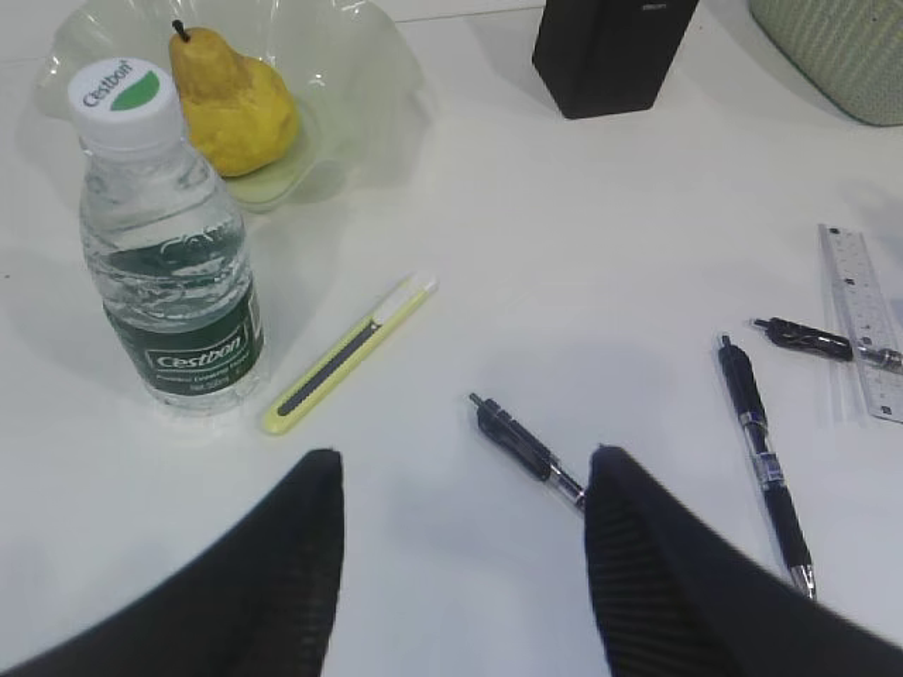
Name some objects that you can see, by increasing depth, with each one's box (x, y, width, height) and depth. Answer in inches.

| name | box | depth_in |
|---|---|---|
| clear plastic water bottle | [69, 58, 195, 355] | 10.0 |
| black pen | [470, 394, 116, 118] | 14.1 |
| yellow utility knife | [262, 272, 175, 162] | 14.9 |
| black pen | [718, 334, 98, 265] | 15.5 |
| yellow pear | [169, 21, 132, 155] | 15.7 |
| black pen | [752, 317, 151, 57] | 16.3 |
| clear plastic ruler | [820, 224, 83, 199] | 17.2 |
| black box | [533, 0, 165, 118] | 18.5 |
| clear bowl | [34, 0, 389, 212] | 19.0 |
| green woven basket | [749, 0, 154, 126] | 20.6 |

